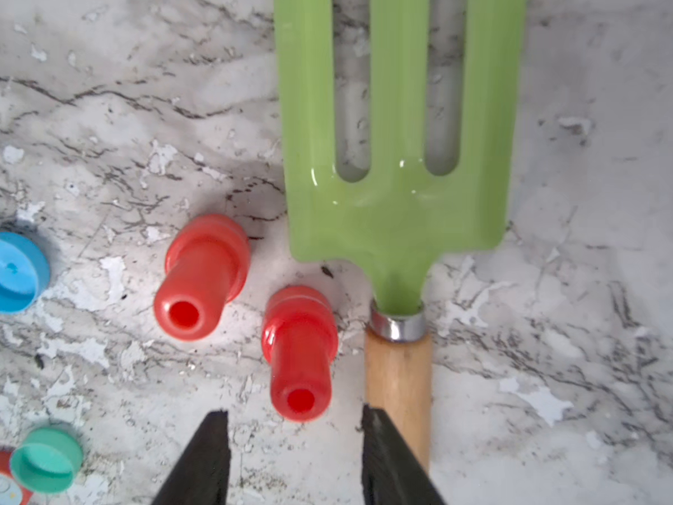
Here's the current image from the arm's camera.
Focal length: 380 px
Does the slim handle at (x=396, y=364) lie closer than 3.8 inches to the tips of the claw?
Yes.
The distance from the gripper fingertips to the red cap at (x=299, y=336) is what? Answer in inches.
1.1 inches.
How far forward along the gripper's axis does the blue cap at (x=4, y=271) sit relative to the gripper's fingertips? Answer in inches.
1.9 inches.
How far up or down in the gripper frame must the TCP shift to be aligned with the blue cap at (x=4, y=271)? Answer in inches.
Up 0.5 inches.
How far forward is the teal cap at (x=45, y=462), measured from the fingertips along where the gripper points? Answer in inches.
1.5 inches.
